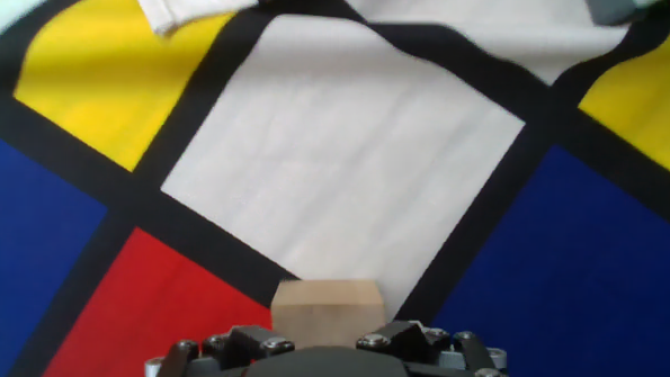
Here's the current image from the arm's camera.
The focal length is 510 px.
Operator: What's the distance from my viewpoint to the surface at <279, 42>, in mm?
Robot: 349 millimetres.
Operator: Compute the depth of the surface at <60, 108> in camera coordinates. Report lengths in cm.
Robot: 35.2 centimetres.
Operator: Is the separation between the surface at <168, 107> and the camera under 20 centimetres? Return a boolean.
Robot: False
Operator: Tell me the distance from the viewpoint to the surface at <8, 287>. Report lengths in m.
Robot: 0.363 metres.
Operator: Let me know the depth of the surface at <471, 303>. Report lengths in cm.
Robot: 37.2 centimetres.
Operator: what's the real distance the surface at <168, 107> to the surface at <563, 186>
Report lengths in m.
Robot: 0.285 metres.
